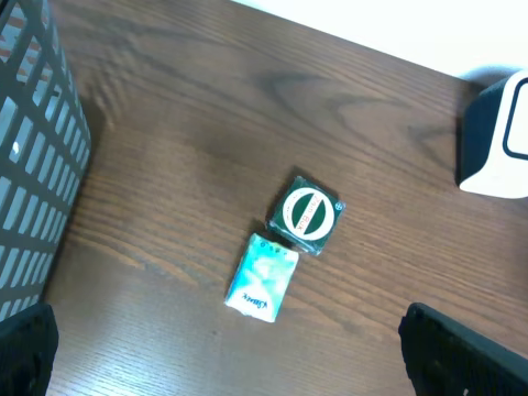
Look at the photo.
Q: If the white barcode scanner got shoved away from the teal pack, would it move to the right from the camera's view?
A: Yes
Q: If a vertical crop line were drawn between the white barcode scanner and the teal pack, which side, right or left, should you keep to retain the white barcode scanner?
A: Right
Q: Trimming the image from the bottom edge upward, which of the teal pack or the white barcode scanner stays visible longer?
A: The white barcode scanner
